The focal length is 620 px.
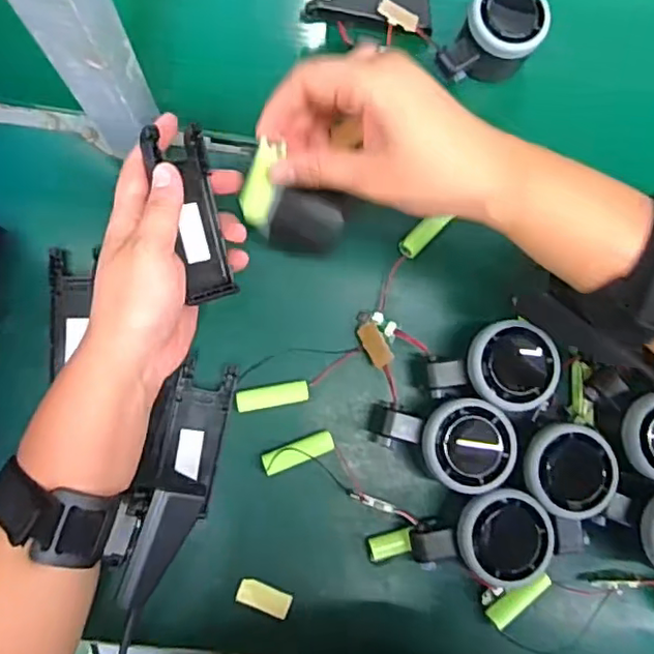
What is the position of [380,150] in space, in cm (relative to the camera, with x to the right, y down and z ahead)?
(2.5, -8.2, 28.6)

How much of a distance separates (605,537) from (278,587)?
0.237 m

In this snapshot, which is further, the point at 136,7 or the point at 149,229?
the point at 136,7

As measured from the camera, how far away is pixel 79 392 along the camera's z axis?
0.315 metres

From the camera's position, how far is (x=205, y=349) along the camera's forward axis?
0.440 m

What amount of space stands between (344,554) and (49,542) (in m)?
0.198

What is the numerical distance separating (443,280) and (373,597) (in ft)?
0.737

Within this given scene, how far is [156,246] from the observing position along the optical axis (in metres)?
0.320

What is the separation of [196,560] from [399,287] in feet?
0.769

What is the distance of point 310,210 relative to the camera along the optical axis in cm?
37.9

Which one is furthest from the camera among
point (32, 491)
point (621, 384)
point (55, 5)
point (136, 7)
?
point (136, 7)

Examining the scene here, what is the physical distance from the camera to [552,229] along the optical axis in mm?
285

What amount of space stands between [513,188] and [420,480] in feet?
0.767

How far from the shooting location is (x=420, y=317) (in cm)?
46.0

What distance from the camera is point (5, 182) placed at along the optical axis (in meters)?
0.455

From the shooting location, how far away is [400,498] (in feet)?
1.440

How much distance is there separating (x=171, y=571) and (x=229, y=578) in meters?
0.038

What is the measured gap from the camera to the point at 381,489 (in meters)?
0.437

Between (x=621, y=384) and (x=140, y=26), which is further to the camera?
(x=140, y=26)

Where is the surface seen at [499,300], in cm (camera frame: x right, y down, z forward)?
(12.6, -2.0, 45.4)

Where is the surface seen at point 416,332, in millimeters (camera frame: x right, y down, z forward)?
(66, 4, 459)

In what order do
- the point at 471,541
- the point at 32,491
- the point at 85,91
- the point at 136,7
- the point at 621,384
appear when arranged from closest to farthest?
the point at 32,491 < the point at 85,91 < the point at 471,541 < the point at 621,384 < the point at 136,7

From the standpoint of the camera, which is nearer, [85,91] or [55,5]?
[55,5]
